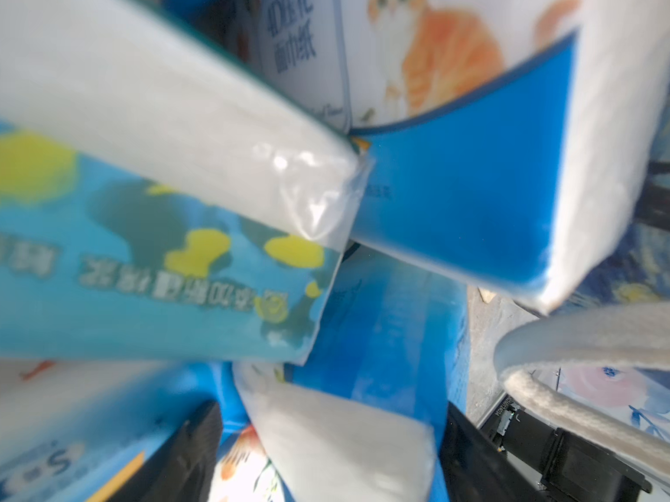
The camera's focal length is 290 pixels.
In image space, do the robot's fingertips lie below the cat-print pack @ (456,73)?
yes
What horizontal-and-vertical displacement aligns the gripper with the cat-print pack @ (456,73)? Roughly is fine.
1 inch to the right; 4 inches up
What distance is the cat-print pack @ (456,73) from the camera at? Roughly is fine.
approx. 2 inches
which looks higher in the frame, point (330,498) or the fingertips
the fingertips
